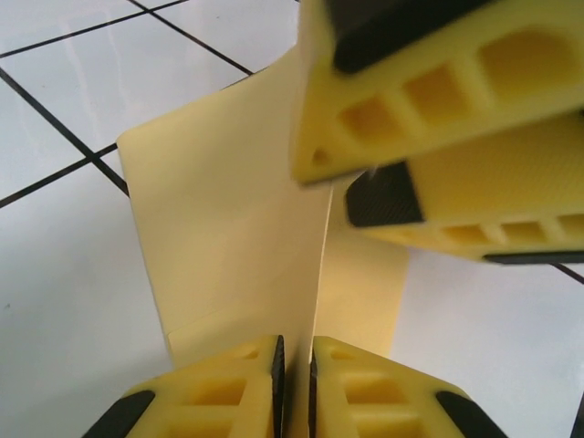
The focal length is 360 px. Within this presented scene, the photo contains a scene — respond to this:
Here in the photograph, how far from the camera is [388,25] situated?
4.4 cm

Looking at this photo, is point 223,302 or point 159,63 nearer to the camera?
point 223,302

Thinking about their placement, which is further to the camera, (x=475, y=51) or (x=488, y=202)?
(x=488, y=202)

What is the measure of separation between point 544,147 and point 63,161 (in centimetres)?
17.0

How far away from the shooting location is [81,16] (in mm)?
227

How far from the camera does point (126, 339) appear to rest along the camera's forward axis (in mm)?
112

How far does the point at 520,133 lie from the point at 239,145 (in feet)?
0.394

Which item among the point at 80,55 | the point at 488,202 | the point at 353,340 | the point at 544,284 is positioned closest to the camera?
the point at 488,202

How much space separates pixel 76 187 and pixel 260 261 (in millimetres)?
82

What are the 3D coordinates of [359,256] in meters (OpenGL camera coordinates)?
(0.027, -0.014, -0.140)

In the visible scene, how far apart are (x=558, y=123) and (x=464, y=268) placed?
8.0 centimetres

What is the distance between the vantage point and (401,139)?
6.1cm

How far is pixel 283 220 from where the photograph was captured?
14.6 centimetres

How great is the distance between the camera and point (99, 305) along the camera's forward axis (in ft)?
0.386

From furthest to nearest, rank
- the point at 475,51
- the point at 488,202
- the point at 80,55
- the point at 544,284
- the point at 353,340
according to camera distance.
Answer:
the point at 80,55 → the point at 544,284 → the point at 353,340 → the point at 488,202 → the point at 475,51

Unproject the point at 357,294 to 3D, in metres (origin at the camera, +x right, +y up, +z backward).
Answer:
(0.024, -0.026, -0.130)

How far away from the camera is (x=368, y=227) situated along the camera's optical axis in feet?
0.318

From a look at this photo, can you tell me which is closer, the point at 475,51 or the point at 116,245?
the point at 475,51

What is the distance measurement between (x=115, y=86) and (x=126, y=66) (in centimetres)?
2.0

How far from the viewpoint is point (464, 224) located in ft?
0.265

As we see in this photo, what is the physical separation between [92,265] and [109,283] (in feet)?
0.033

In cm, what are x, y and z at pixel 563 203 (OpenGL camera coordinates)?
(5.2, 0.3, -6.7)

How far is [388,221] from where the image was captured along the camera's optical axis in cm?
9.3
